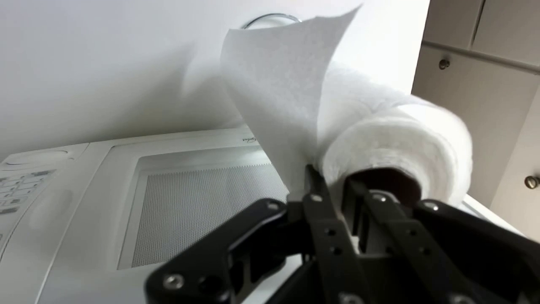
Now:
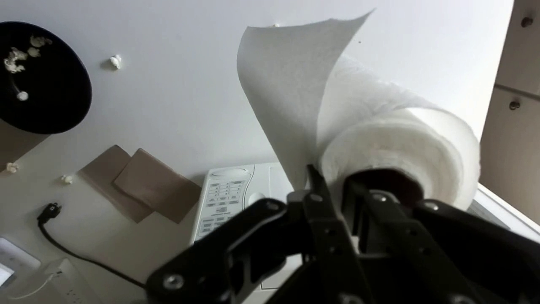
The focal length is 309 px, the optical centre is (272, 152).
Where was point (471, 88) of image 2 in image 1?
[399, 26]
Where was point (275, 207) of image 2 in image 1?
on the gripper
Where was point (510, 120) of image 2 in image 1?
[440, 81]
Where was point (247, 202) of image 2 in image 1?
[33, 209]
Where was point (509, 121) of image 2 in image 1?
[440, 82]
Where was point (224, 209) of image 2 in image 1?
out of view
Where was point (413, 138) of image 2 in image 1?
moved
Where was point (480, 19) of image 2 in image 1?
out of view
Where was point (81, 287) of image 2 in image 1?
out of view
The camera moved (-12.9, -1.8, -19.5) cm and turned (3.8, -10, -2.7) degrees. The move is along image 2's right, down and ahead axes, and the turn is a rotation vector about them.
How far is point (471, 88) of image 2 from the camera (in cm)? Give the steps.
Match in image 1: (399, 26)
Lens distortion: small
With the camera's turn undone = (399, 26) rotated by (-3.8, 10, 2.7) degrees = (469, 47)
Parallax in y = 47 - 88 = -41 px
Pixels from centre = 47 - 152 = -105 px
Depth = (focal length * move down - pixels from centre * move ahead) / parallax = (309 * (-1.8) - (-105) * (-19.5)) / (-41) = (-556.2 - 2047.5) / (-41) = -2603.7 / (-41) = 63.5 cm
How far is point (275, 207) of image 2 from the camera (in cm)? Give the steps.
Match in image 1: it moves with the camera, so can't triangulate
Depth by eye ≈ 11.8 cm
